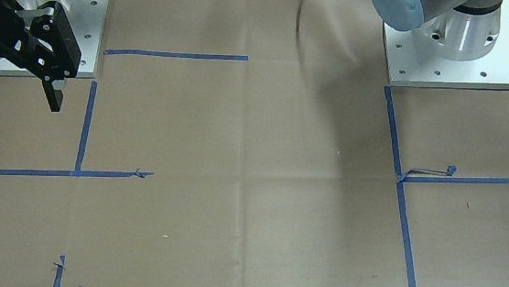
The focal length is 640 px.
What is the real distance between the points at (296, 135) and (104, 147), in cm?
30.0
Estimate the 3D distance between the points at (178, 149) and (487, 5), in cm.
54.0
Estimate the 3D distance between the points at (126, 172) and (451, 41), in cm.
57.8
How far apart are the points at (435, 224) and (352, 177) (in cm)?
14.4
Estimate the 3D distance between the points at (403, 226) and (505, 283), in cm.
16.6
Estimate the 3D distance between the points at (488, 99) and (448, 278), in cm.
35.7
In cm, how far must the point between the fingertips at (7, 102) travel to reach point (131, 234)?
34.6
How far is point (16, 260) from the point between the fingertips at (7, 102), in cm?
36.2
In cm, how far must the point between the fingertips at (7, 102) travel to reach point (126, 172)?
37.7
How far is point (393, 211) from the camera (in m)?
0.953
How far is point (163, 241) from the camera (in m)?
0.910
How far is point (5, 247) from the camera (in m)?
0.896
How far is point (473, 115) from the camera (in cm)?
105.1
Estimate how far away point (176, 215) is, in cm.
93.5
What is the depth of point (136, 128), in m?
1.009
